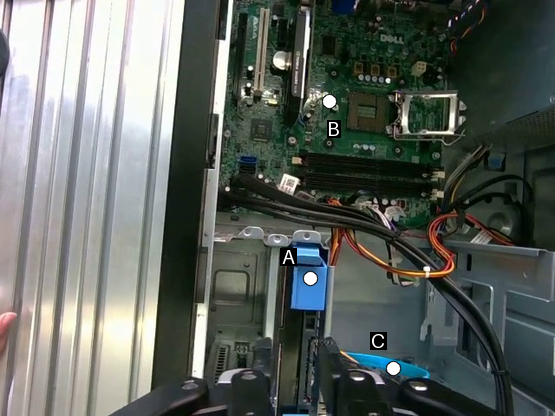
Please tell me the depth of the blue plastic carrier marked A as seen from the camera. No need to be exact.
The blue plastic carrier marked A sits about 21 centimetres away.

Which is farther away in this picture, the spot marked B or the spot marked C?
I'd go with the spot marked B.

